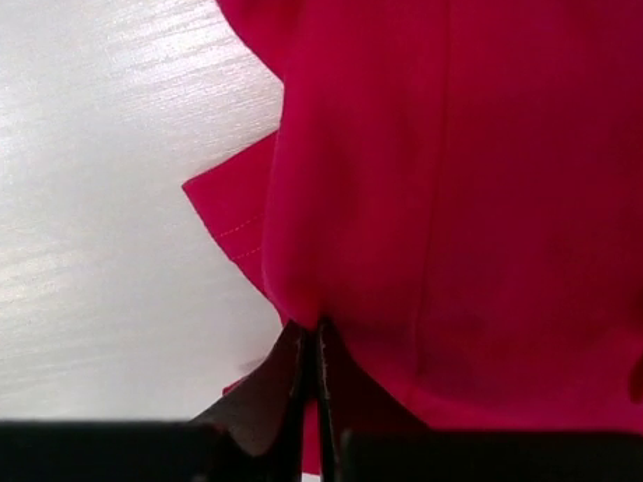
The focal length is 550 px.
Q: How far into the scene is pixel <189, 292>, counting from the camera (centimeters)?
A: ~15 cm
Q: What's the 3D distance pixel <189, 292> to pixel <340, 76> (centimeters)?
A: ~7 cm
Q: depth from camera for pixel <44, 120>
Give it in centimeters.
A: ~14 cm
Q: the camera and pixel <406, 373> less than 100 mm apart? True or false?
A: false
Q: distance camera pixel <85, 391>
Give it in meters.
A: ~0.17 m
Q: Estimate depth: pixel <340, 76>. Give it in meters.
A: ~0.12 m
